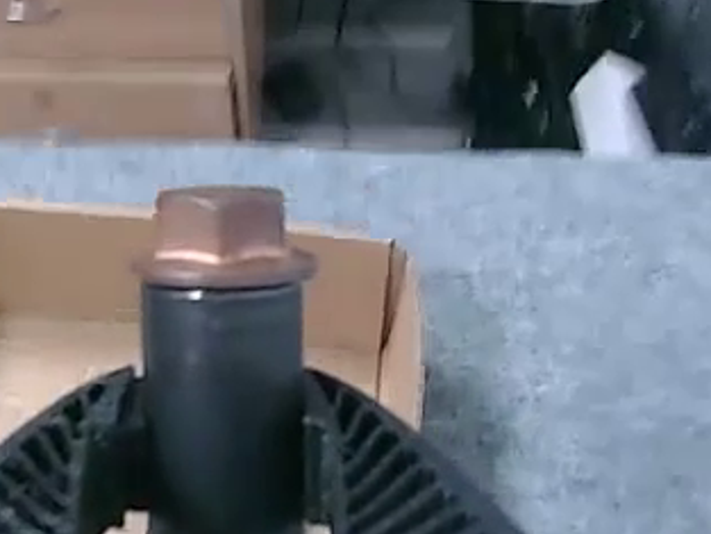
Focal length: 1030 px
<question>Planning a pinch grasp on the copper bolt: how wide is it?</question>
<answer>It measures about 1.6 centimetres.</answer>
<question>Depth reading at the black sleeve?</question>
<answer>The camera is 11.8 centimetres from the black sleeve.</answer>
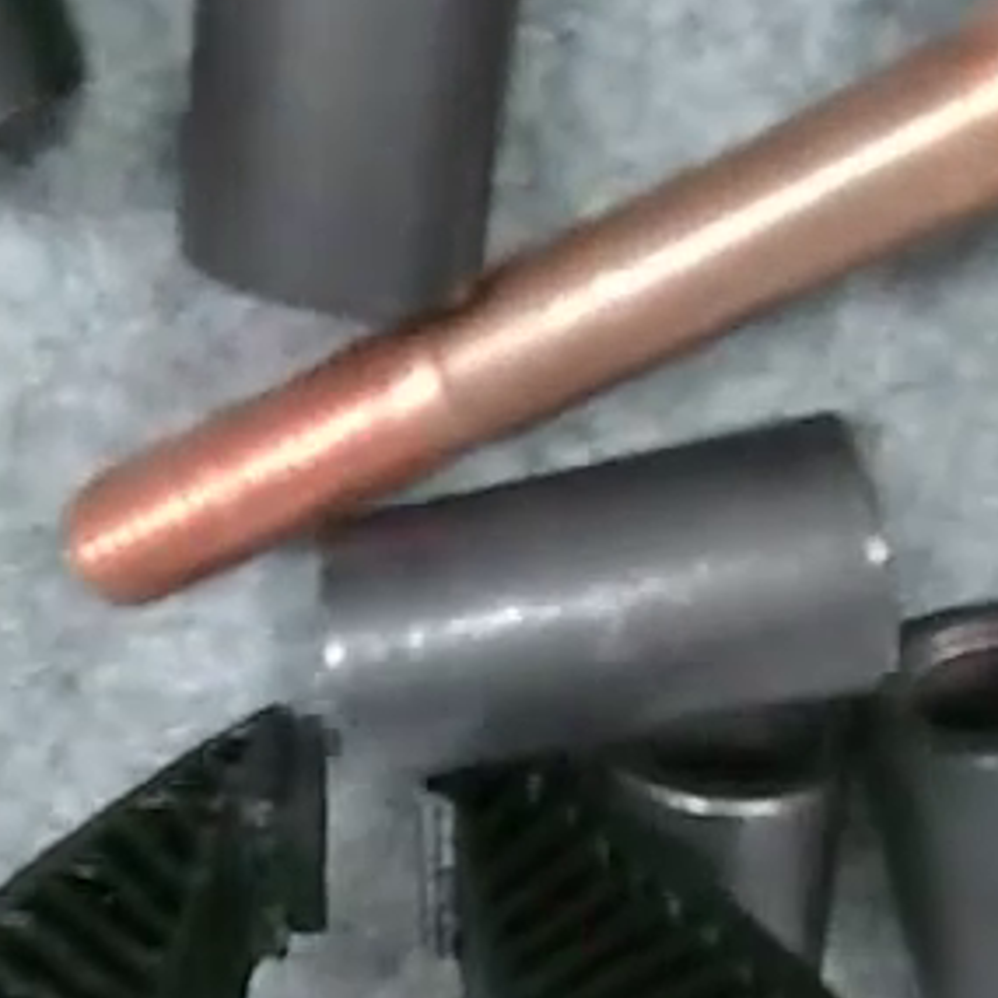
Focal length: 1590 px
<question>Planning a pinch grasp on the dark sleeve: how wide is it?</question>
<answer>It measures about 1.7 centimetres.</answer>
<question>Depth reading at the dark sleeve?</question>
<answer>The camera is 9.7 centimetres from the dark sleeve.</answer>
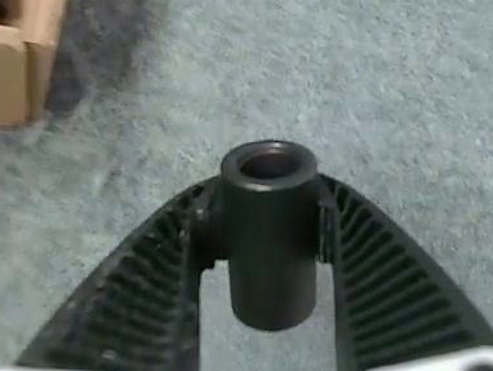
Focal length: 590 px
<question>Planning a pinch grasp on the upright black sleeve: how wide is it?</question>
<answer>It measures about 2.3 centimetres.</answer>
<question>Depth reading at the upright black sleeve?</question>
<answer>The camera is 12.0 centimetres from the upright black sleeve.</answer>
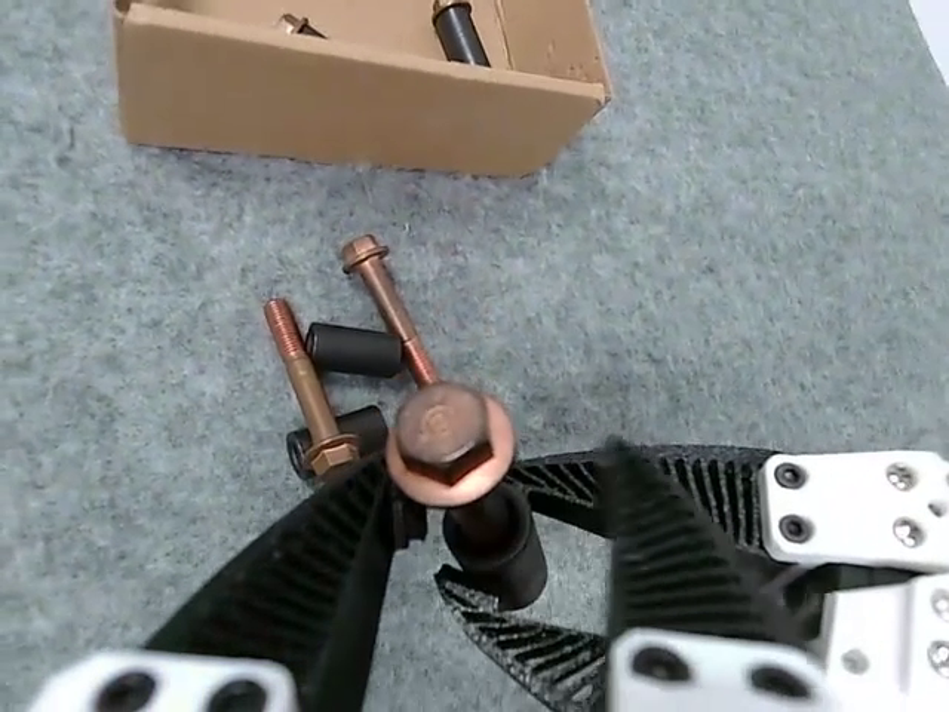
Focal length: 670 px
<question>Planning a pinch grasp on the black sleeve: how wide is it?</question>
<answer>It measures about 1.8 centimetres.</answer>
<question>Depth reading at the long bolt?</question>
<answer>The camera is 26.4 centimetres from the long bolt.</answer>
